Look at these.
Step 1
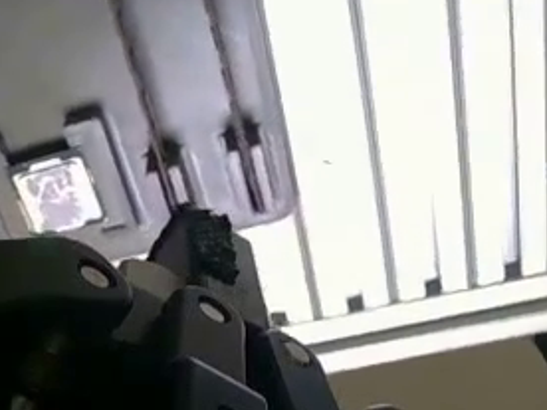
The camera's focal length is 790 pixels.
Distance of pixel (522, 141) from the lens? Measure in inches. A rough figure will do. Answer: Roughly 15in
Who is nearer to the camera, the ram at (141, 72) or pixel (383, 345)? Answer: The ram at (141, 72)
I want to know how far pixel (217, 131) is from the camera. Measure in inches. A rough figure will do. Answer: Roughly 14in
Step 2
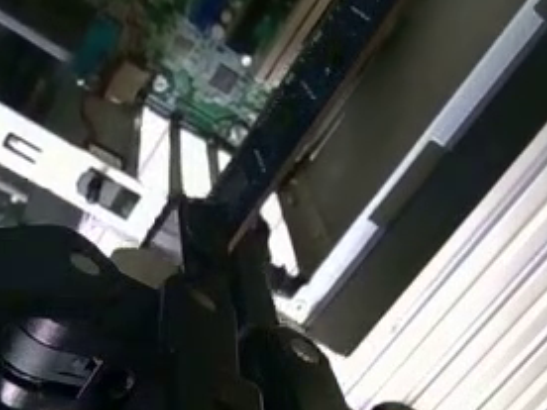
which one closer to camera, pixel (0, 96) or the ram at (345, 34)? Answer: The ram at (345, 34)
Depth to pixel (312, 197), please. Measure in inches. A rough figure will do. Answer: Roughly 15in
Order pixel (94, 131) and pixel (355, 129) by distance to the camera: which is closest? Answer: Pixel (94, 131)
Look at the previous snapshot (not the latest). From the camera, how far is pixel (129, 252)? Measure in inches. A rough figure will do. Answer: Roughly 15in
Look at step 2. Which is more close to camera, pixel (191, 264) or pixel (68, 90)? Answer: Pixel (191, 264)
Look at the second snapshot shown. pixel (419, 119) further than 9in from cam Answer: Yes
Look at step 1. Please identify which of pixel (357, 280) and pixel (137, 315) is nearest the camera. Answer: Pixel (137, 315)
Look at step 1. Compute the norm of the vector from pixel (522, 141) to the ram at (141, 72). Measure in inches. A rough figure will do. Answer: Roughly 7in
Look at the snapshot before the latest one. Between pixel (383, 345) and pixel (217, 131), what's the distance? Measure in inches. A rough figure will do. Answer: Roughly 6in
